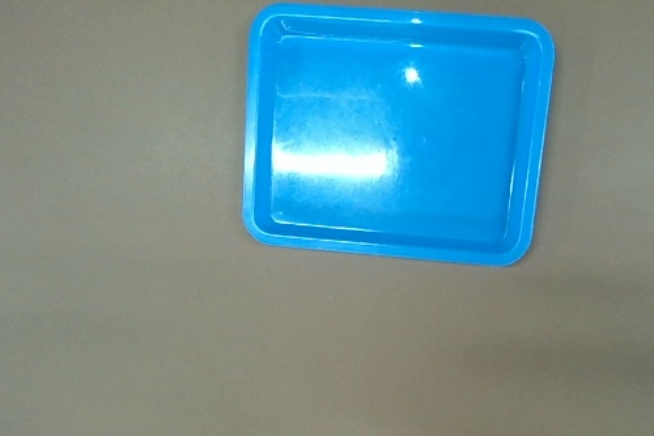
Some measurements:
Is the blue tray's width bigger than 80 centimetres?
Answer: no
